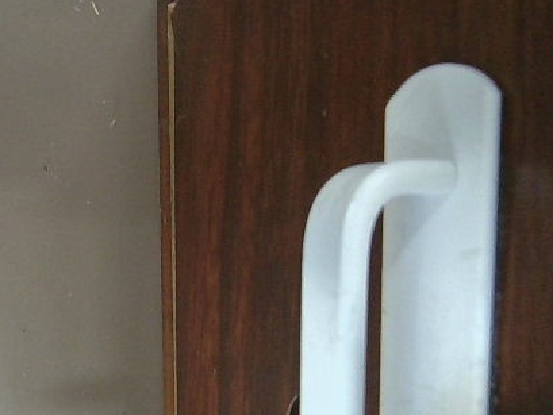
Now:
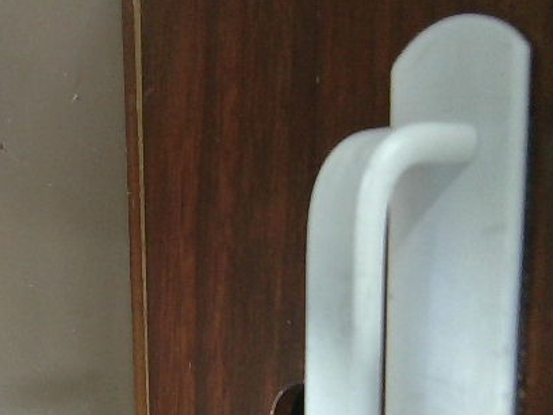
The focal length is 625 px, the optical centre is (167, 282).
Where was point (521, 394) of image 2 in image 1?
[495, 400]
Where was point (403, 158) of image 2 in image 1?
[387, 190]
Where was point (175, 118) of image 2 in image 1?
[203, 143]
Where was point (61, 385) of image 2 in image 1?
[96, 388]
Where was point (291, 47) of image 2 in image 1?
[305, 84]
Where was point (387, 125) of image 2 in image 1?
[380, 157]
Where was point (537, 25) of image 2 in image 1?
[508, 75]
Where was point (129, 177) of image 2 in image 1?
[161, 196]
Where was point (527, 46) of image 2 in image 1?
[499, 94]
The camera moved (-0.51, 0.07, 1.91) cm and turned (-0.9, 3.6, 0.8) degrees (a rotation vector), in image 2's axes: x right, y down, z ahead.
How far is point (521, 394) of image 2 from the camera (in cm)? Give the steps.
Same point in image 1: (495, 400)
Lens distortion: small
With the camera's turn undone = (495, 400) rotated by (0.9, -3.6, -0.8) degrees = (447, 382)
Disparity in x = 447 - 521 = -74 px
Pixels from centre = 447 - 167 = 280 px
Depth = (focal length * move right - pixels from centre * move ahead) / disparity = (625 * (-0.51) - 280 * 1.91) / (-74) = (-318.75 - 534.8) / (-74) = -853.55 / (-74) = 11.5 cm
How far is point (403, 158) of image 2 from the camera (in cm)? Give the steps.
Same point in image 1: (387, 190)
Lens distortion: small
With the camera's turn undone = (387, 190) rotated by (0.9, -3.6, -0.8) degrees = (343, 179)
Disparity in x = 343 - 403 = -60 px
Pixels from centre = 343 - 167 = 176 px
Depth = (focal length * move right - pixels from centre * move ahead) / disparity = (625 * (-0.51) - 176 * 1.91) / (-60) = (-318.75 - 336.16) / (-60) = -654.91 / (-60) = 10.9 cm
